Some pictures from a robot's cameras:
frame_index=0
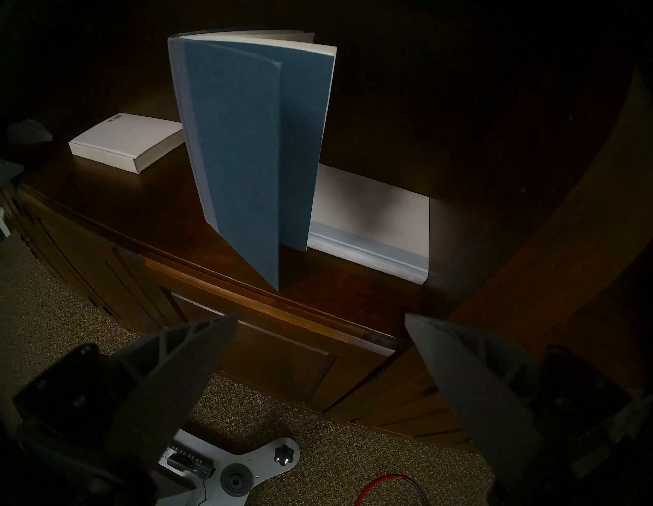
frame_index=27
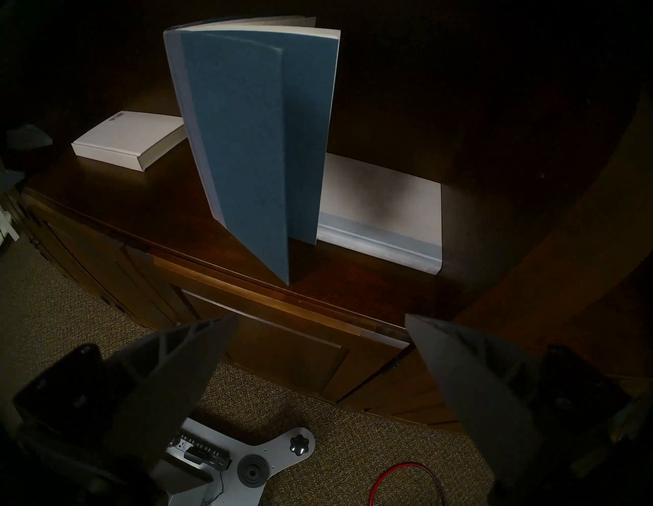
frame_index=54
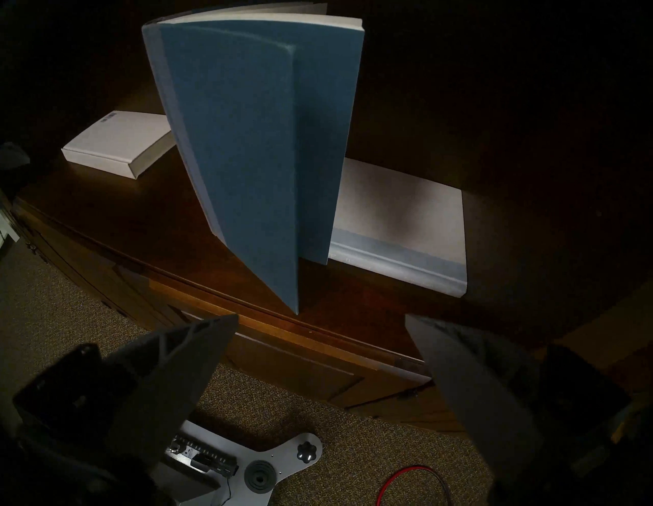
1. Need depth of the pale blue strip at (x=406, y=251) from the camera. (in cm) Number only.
30.5
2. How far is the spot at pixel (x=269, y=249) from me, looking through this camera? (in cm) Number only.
20.8
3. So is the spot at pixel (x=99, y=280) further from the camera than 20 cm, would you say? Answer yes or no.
yes
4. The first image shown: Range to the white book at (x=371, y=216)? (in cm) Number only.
39.2
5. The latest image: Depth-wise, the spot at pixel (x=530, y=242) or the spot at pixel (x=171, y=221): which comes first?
spot at pixel (x=530, y=242)
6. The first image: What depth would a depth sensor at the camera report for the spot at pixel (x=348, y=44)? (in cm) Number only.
31.7
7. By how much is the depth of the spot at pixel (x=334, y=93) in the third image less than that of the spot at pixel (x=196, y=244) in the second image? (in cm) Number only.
18.0
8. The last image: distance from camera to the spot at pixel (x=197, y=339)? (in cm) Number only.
7.7
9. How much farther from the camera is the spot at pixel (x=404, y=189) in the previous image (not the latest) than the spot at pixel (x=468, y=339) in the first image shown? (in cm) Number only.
32.5
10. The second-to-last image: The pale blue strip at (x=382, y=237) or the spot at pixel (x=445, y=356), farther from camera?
pale blue strip at (x=382, y=237)
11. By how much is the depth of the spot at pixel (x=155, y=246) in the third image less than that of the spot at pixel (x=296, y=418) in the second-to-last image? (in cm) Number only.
53.2
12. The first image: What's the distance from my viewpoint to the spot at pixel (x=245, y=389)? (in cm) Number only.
88.5
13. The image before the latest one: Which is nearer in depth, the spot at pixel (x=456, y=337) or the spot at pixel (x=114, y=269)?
spot at pixel (x=456, y=337)
